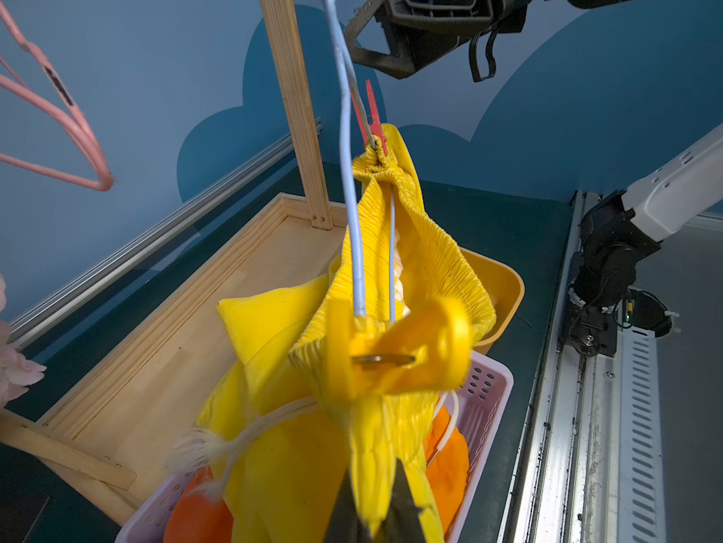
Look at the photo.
When you look at this picture and think about how far things are from the camera, which would you say is nearer, pixel (x=645, y=429) or pixel (x=72, y=339)?
pixel (x=645, y=429)

How far from the camera would you say pixel (x=252, y=70) is (centimeters)? Just the number.
73

Which is the closer of the two, pixel (x=529, y=140) or pixel (x=598, y=26)?
pixel (x=598, y=26)

Which is closer to where the photo was taken from, pixel (x=514, y=348) or pixel (x=574, y=112)?
pixel (x=514, y=348)

